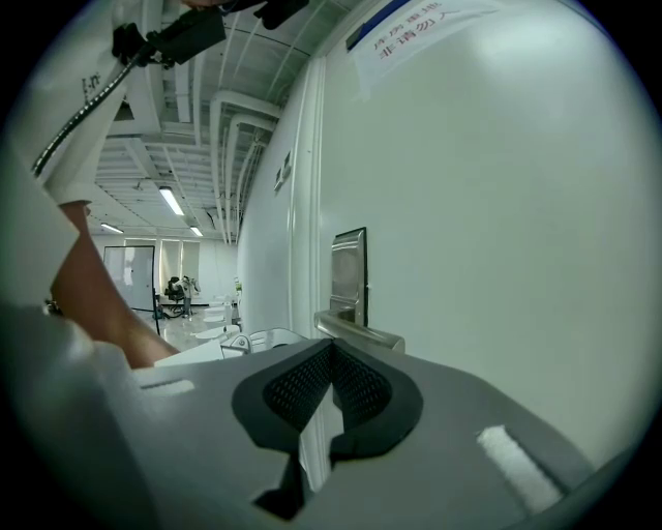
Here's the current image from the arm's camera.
- measured depth of the point at (298, 354) (cm): 8
- the point at (314, 193) camera distance (cm): 31
- camera depth of the point at (352, 348) (cm): 9
- the point at (210, 216) camera distance (cm): 253
- the point at (337, 351)-the point at (409, 165) closer to camera: point at (337, 351)
- line length the point at (314, 193) to the point at (352, 348) (cm): 31
